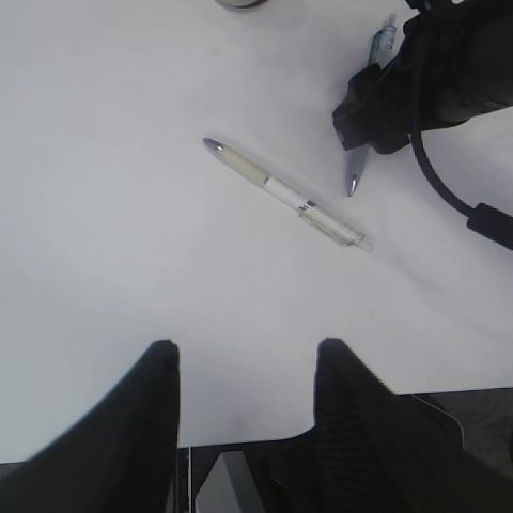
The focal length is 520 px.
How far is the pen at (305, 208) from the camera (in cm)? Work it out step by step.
Real span ~ 14.6 cm
Edge pixels: (203, 141), (368, 250)
Span in pixels = sqrt((368 - 203)**2 + (250 - 141)**2) = 198 px
Distance from the camera = focal length * real span / span in pixels = 520 * 14.6 / 198 = 38.3 cm
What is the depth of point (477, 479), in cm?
6.8
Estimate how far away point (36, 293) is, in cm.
35.6
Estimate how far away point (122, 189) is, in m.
0.371
